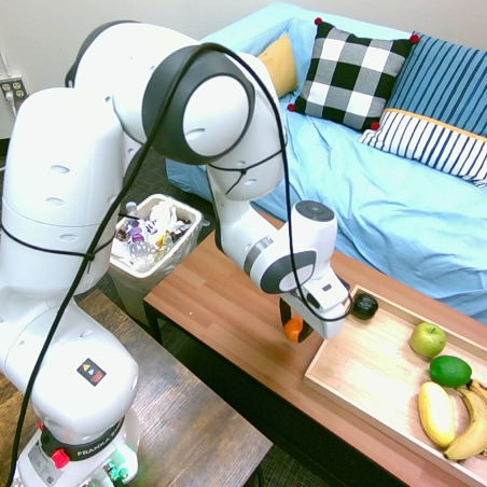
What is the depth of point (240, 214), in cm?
72.7
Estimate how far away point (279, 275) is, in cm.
67.8
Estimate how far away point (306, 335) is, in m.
0.900
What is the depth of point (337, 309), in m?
0.782
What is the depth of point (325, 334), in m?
0.800
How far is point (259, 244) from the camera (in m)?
0.709
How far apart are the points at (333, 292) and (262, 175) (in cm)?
35.8
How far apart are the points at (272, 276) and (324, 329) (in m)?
0.196
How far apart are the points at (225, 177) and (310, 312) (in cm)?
41.0
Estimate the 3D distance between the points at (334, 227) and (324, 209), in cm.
3.6
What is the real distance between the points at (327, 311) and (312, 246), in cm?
14.5
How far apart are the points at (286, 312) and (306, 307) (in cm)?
10.1
